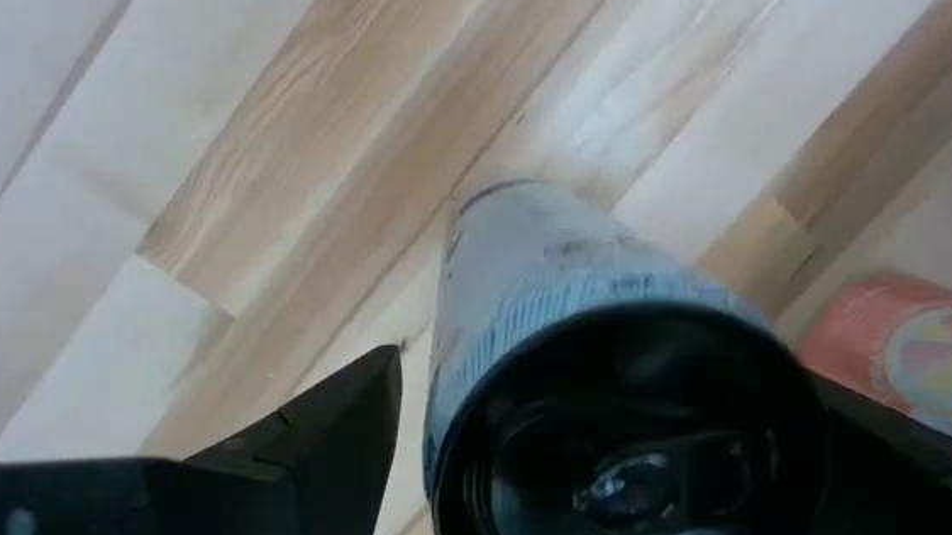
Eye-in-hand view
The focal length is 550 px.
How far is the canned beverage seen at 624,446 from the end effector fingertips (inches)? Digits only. 1.4
